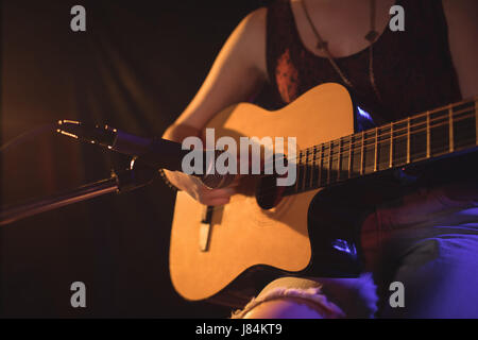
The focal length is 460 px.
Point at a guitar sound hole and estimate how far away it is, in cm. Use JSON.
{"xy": [269, 192], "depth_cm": 92.0}
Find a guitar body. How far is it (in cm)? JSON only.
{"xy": [244, 214], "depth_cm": 97.0}
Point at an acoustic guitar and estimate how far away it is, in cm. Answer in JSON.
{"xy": [317, 185], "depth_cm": 81.3}
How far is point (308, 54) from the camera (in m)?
0.993
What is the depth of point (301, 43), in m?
1.016
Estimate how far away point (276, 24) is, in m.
1.102
